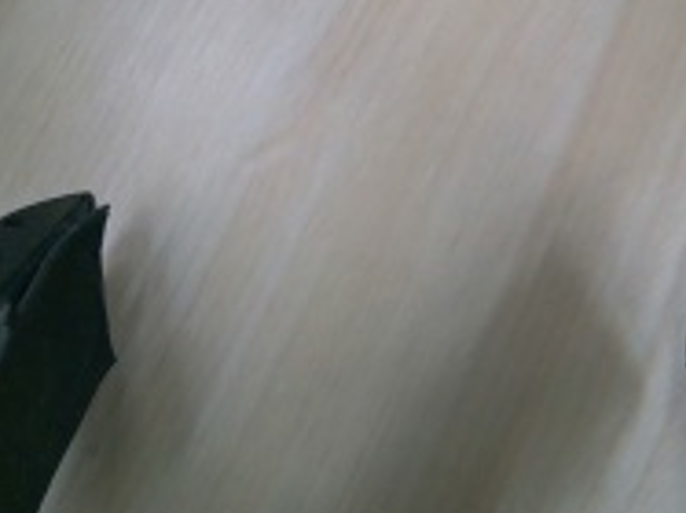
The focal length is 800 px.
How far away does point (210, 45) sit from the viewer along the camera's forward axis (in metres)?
0.115

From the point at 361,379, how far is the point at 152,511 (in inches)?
1.25

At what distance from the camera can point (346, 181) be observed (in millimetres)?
114

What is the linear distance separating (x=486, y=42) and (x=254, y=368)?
2.34 inches

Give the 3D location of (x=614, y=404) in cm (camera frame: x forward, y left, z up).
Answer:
(11.3, -3.7, -2.0)

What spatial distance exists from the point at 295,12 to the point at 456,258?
44 millimetres

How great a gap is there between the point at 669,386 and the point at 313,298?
0.168 ft

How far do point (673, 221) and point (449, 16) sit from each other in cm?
4.5

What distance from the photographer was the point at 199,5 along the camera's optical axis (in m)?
0.116

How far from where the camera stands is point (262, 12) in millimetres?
117

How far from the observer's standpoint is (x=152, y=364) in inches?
4.24

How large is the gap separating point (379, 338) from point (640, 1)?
6.7 centimetres

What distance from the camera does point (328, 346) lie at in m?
0.110

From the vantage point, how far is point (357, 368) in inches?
4.33

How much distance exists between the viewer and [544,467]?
0.362 ft

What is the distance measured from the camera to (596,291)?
0.115 metres

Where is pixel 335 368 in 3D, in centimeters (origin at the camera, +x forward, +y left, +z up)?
(11.0, 0.1, -1.5)

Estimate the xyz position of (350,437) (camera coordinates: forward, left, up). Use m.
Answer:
(0.109, -0.001, -0.024)
